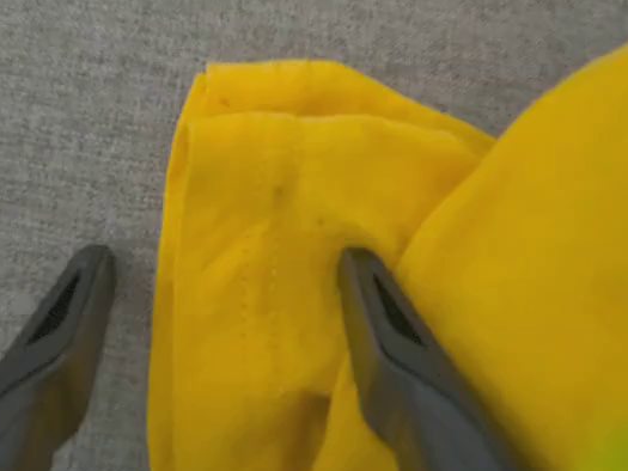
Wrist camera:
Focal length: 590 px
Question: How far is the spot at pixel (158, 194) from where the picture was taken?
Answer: 9.9 centimetres.

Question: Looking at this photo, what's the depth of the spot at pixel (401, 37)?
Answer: 11.9 centimetres from the camera.

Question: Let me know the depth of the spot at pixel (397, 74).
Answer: The spot at pixel (397, 74) sits about 11.7 centimetres away.

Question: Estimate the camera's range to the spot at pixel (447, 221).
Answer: I'd say 10.2 centimetres.

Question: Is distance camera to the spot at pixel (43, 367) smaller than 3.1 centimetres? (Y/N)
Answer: N

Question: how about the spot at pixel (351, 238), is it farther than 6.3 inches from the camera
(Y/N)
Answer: N

